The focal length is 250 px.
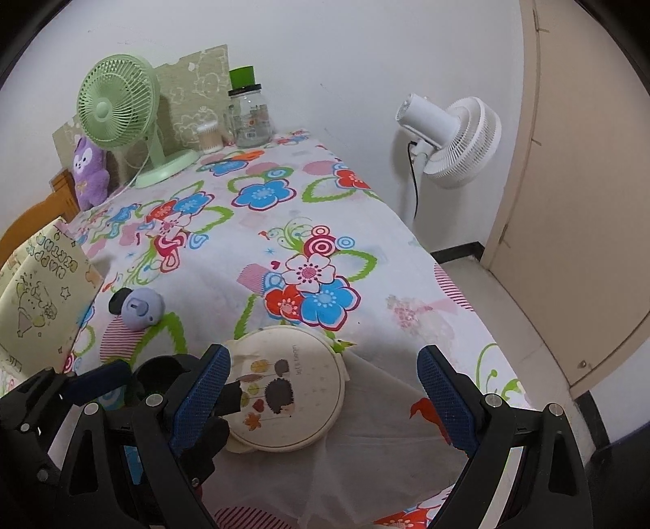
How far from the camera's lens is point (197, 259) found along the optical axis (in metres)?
0.21

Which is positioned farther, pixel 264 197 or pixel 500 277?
pixel 500 277

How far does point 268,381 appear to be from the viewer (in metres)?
0.12

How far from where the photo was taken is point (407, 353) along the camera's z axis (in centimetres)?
13.5

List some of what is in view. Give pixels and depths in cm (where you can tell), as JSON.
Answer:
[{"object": "door", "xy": [588, 183]}, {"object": "white floor fan", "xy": [454, 140], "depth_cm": 48.6}]

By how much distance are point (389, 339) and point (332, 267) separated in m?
0.07

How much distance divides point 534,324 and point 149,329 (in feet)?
4.43

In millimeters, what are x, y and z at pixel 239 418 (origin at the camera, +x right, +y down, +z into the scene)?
(-42, 71, 109)

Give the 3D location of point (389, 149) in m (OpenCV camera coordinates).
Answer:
(0.209, -0.407, 0.694)

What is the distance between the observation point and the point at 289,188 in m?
0.30

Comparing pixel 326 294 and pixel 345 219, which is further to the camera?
pixel 345 219

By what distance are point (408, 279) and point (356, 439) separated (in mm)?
116

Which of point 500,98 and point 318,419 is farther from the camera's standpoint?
point 500,98

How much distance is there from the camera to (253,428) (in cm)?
10.5

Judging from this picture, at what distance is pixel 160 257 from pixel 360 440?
0.25 metres

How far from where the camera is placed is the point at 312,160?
36.4 centimetres

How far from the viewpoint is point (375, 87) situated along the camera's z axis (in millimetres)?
543

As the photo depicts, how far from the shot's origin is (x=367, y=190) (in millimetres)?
279
